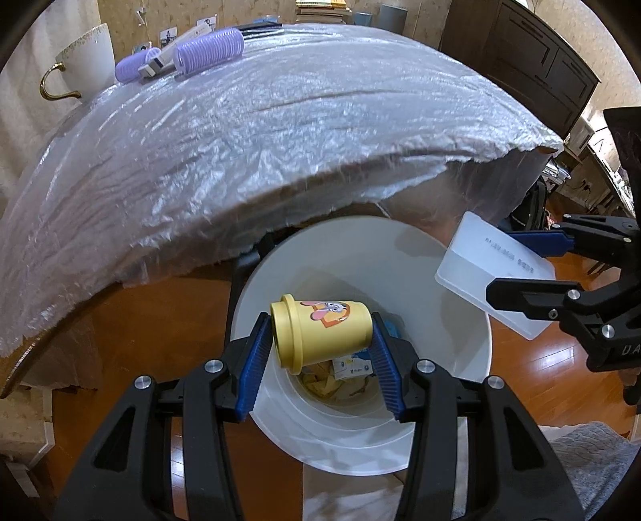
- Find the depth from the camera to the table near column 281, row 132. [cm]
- 10.7cm
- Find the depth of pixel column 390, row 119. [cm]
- 12.0cm
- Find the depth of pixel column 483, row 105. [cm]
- 16.2cm
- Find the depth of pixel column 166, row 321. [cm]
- 89.6cm
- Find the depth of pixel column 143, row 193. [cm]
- 8.9cm
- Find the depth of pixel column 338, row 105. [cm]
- 12.3cm
